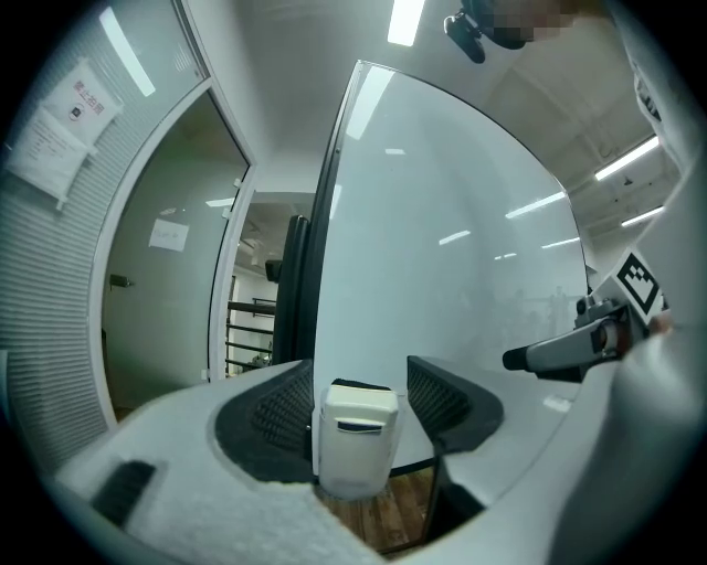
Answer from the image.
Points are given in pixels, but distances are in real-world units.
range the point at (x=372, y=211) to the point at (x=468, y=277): 6 inches
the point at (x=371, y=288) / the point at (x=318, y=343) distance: 3 inches
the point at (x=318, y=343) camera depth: 6 inches
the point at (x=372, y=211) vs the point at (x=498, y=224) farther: The point at (x=498, y=224)
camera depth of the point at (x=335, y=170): 7 inches
